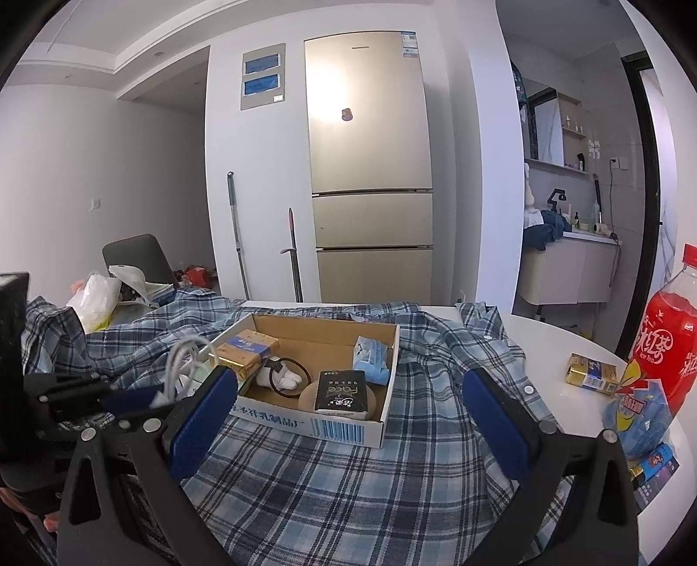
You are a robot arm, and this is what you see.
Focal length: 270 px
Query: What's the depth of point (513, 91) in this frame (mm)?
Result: About 888 millimetres.
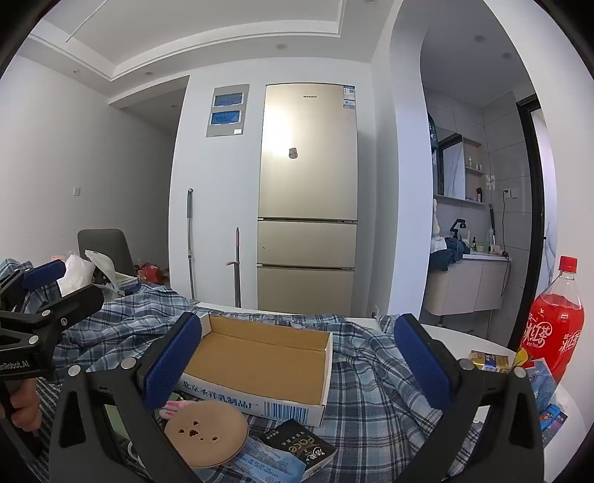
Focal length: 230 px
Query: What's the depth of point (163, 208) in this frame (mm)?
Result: About 3255 millimetres.
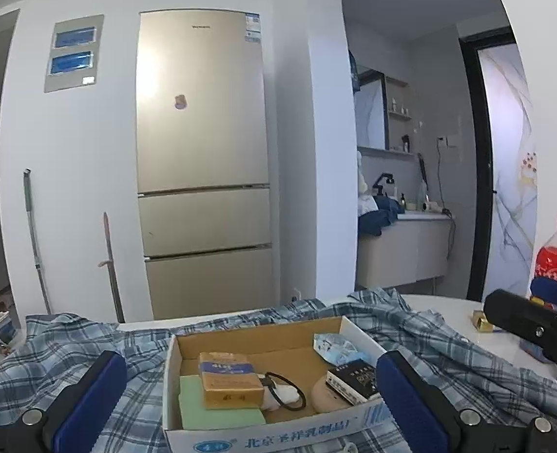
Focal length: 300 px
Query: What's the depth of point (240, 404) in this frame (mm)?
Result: About 225 millimetres.
